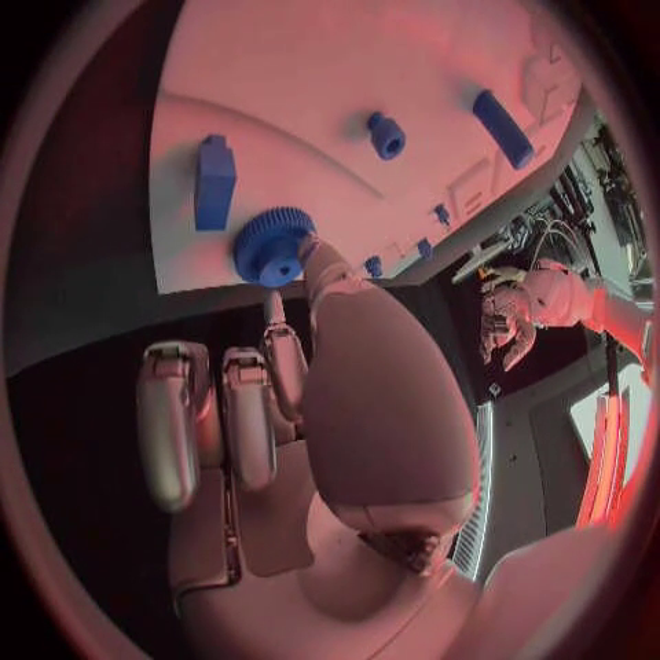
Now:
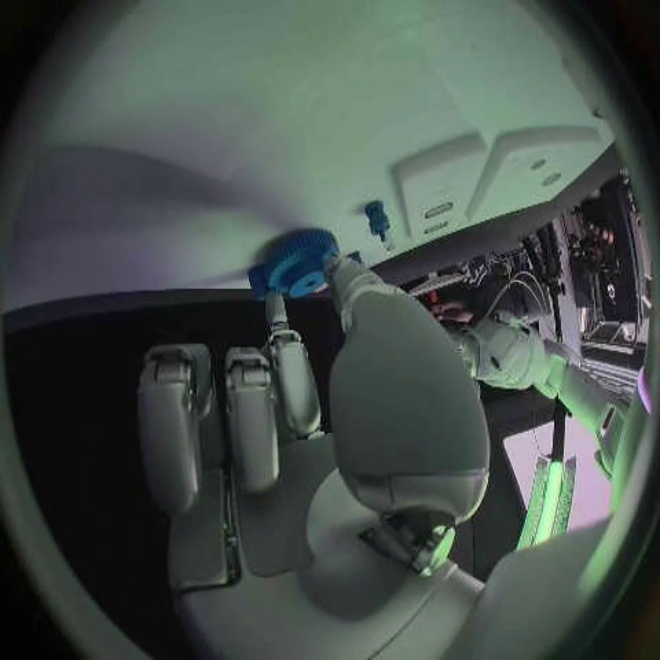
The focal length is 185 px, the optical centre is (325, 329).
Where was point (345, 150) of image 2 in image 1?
[431, 186]
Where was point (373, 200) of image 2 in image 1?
[439, 203]
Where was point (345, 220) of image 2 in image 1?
[424, 218]
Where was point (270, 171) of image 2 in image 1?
[402, 200]
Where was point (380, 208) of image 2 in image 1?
[443, 206]
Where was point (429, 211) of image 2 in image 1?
[468, 201]
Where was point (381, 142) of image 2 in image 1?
[445, 178]
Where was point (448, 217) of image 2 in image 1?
[480, 200]
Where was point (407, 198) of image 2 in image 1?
[457, 198]
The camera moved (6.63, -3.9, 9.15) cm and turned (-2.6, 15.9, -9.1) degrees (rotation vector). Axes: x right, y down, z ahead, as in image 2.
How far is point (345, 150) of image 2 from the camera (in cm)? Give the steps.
Match in image 1: (431, 186)
Lens distortion: too large to triangulate
Estimated depth ≈ 6.5 cm
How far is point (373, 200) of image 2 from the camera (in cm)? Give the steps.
Match in image 1: (439, 203)
Lens distortion: too large to triangulate
Estimated depth ≈ 10.8 cm
